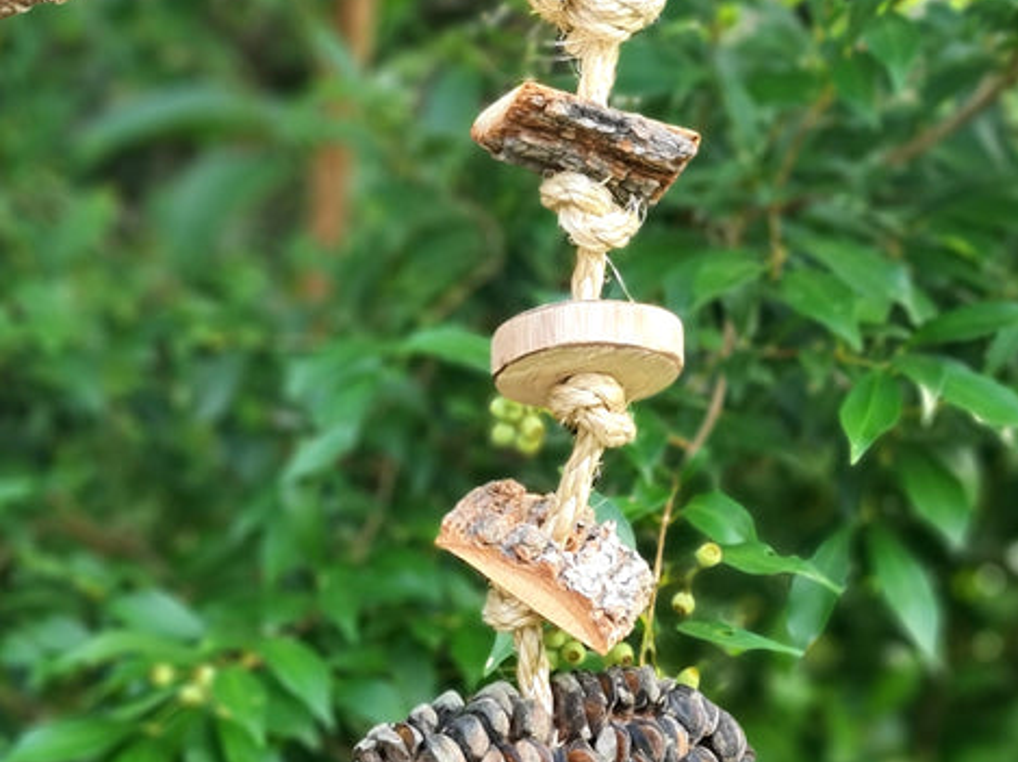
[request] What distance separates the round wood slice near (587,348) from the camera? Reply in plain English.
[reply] Its depth is about 0.650 m.
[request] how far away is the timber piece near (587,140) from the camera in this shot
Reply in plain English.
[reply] Its depth is about 0.661 m.
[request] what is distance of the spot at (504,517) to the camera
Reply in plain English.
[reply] Its depth is about 0.671 m.
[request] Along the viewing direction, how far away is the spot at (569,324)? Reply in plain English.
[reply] Roughly 0.647 m from the viewpoint.
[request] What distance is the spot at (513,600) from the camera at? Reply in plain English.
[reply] 0.673 m from the camera.
